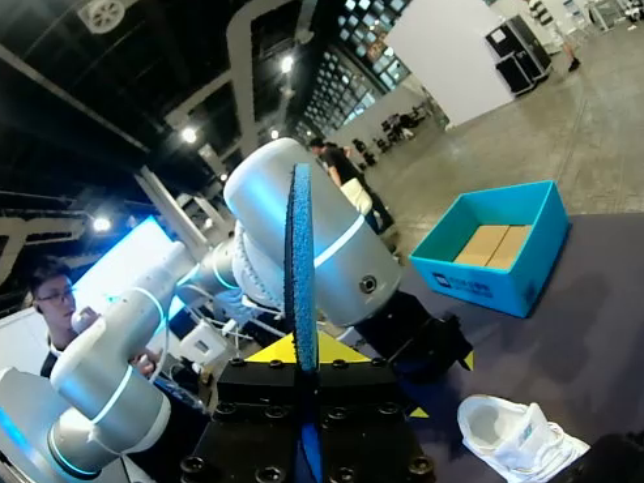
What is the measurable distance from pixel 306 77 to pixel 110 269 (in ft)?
25.137

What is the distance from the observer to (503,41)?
331.5 centimetres

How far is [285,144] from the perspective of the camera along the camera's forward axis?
244 millimetres

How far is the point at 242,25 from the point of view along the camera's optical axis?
4.236 m

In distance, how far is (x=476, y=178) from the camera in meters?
2.956

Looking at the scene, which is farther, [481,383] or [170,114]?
[170,114]

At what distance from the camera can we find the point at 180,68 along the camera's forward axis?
14.458ft

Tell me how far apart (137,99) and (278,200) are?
246.09 inches

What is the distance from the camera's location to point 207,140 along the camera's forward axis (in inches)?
254.85

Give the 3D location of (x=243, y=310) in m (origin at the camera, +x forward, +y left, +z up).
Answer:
(3.096, 0.920, -0.818)

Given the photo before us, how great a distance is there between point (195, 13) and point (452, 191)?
5.436 meters

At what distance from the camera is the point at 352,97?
23.217 ft

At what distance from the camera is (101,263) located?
138.9 centimetres

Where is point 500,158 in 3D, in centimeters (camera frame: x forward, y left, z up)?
(278.8, -224.1, 100.4)

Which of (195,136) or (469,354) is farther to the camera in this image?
(195,136)

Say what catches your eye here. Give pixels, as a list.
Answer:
- white shoe (520, 440)

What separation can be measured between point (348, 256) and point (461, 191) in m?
3.292

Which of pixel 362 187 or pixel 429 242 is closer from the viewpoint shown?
pixel 429 242
